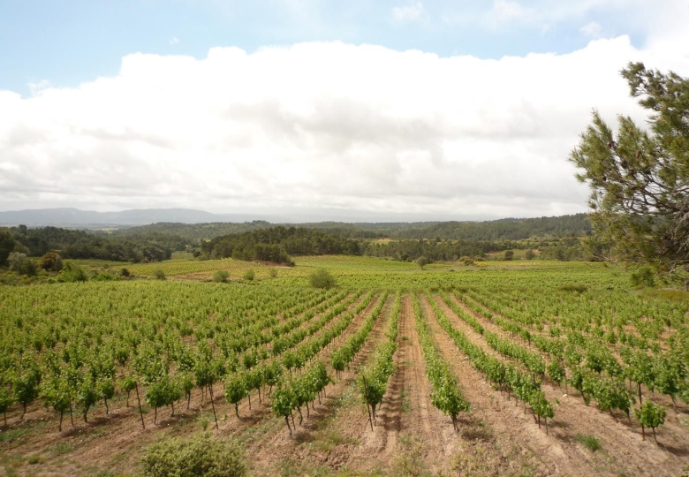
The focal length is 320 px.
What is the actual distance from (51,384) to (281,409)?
9.00 metres

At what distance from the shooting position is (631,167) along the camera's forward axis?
10672mm

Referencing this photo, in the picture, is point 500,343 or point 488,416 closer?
point 488,416

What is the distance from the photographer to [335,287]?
5512cm

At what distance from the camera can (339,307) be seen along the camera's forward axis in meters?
33.4

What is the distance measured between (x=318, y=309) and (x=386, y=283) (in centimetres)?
2894

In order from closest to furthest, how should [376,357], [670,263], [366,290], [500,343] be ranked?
[670,263] < [376,357] < [500,343] < [366,290]

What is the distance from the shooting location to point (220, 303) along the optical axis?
3675cm

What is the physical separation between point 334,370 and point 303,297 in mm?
25172

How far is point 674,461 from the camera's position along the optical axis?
8.48 metres

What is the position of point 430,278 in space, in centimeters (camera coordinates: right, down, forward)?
(1756, 820, 6588)

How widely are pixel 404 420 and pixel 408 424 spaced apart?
1.05 feet

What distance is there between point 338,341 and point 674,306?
3109 centimetres

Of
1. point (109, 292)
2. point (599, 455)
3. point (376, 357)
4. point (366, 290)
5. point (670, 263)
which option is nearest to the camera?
point (599, 455)

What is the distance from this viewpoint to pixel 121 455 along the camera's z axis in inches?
390

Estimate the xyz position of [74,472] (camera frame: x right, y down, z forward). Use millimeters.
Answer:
(-7596, 6576, 9094)

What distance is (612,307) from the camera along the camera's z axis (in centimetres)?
3144

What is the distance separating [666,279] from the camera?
459 inches

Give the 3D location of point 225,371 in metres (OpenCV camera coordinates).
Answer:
(-5.67, 6.35, 15.43)

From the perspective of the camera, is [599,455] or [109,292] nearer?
[599,455]

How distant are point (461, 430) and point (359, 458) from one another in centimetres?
354

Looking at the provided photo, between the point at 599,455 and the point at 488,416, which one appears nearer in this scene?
the point at 599,455

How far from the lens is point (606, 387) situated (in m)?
10.7
